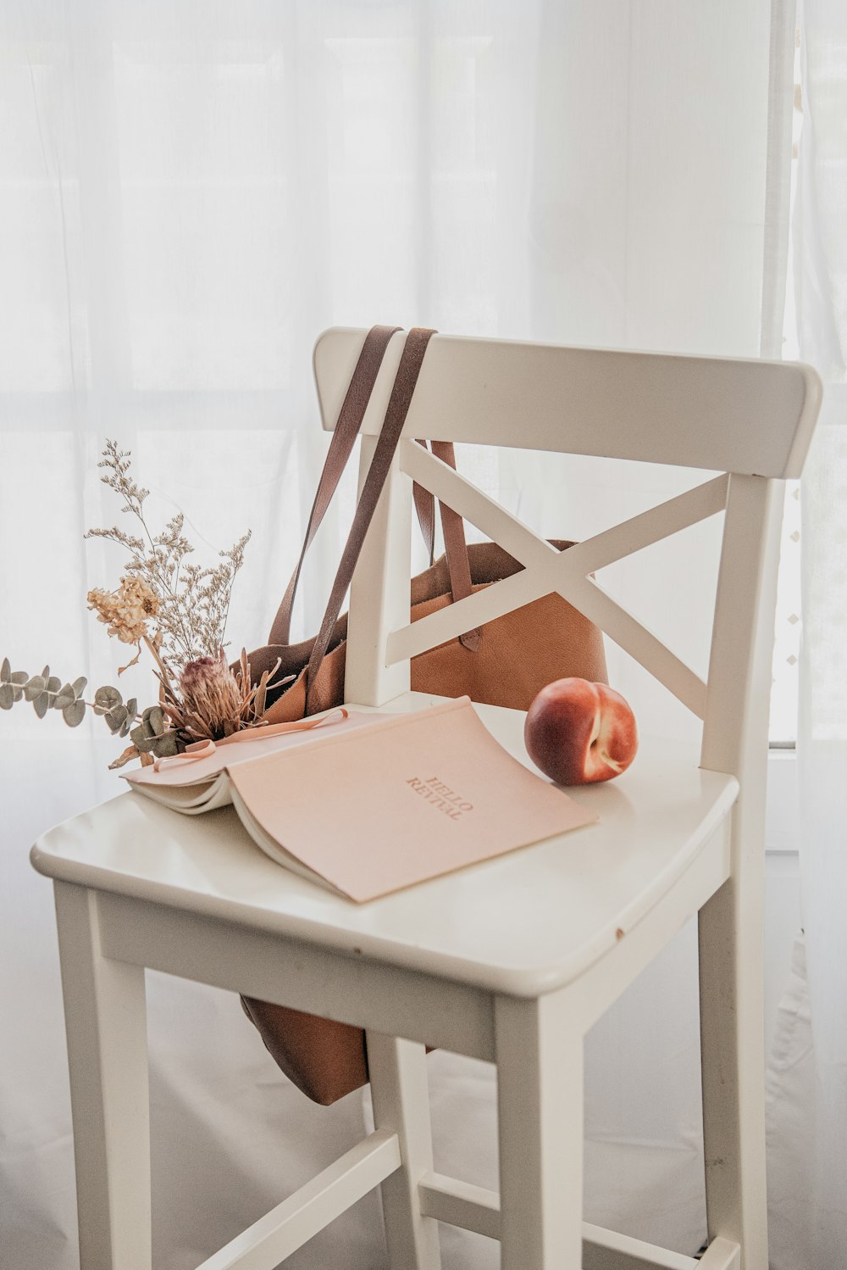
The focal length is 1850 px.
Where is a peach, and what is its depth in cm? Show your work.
Position in the image: (579, 732)
Opposite edges: (527, 718), (637, 747)
Size in the image = sqrt((637 - 527)^2 + (747 - 718)^2) = 114 px
Physical size: about 7.4 cm
Distance from the camera = focal length * physical size / size in the image = 1850 * 7.4 / 114 = 120.1 cm
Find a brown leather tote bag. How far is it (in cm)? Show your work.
Position in the image: (439, 670)
Opposite edges: (324, 1101), (433, 333)
Size in the image = sqrt((433 - 324)^2 + (1101 - 333)^2) = 776 px
Physical size: about 59.7 cm
Distance from the camera = focal length * physical size / size in the image = 1850 * 59.7 / 776 = 142.3 cm
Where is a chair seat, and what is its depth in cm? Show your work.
Position in the image: (448, 912)
Opposite edges: (42, 871), (727, 866)
Size in the image = sqrt((727 - 42)^2 + (871 - 866)^2) = 685 px
Physical size: about 40.8 cm
Distance from the camera = focal length * physical size / size in the image = 1850 * 40.8 / 685 = 110.2 cm
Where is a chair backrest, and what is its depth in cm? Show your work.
Position in the image: (584, 423)
Opposite edges: (326, 427), (775, 533)
Size in the image = sqrt((775 - 326)^2 + (533 - 427)^2) = 461 px
Physical size: about 32.2 cm
Distance from the camera = focal length * physical size / size in the image = 1850 * 32.2 / 461 = 129.2 cm
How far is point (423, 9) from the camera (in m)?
1.50
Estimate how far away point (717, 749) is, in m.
1.26
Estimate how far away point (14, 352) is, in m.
1.62
